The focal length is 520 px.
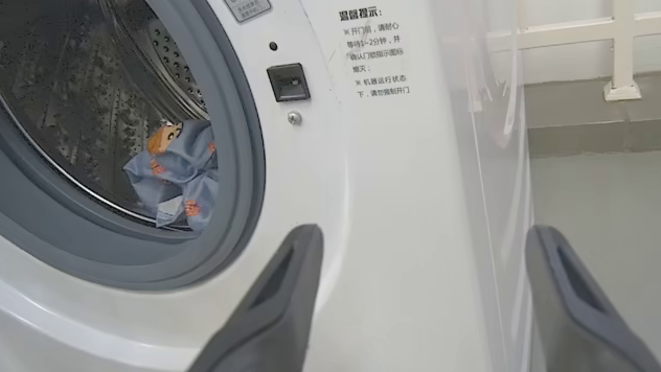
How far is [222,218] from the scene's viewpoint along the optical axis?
14.31 inches

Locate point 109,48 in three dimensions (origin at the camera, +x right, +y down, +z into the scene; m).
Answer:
(-0.266, -0.168, 0.656)

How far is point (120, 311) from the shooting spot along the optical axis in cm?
48.0

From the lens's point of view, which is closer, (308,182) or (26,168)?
(308,182)

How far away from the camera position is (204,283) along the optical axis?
418 millimetres

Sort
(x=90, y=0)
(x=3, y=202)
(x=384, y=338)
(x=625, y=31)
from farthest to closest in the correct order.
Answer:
(x=625, y=31) > (x=90, y=0) > (x=3, y=202) > (x=384, y=338)

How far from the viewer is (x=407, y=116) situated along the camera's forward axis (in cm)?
25.2

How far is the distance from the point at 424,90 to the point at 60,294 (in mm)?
407

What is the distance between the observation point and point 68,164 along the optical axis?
535 millimetres

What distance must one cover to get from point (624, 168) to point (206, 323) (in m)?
0.749

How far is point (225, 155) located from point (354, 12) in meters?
0.137

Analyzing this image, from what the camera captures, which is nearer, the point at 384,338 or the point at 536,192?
the point at 384,338

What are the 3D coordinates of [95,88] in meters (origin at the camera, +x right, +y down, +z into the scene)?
(-0.263, -0.112, 0.616)

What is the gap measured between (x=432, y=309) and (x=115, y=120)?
0.442 m

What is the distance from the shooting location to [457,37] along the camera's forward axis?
0.246 m

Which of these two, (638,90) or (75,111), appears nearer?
(75,111)

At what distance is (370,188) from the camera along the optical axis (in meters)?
0.284

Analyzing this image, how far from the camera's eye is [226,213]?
0.360 m

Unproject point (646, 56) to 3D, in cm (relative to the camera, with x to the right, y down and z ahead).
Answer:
(62.2, -25.4, 92.2)

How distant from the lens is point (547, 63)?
0.964 metres

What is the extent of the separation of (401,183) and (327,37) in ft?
0.280

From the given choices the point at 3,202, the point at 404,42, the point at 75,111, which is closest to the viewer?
the point at 404,42

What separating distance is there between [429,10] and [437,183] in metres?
0.090
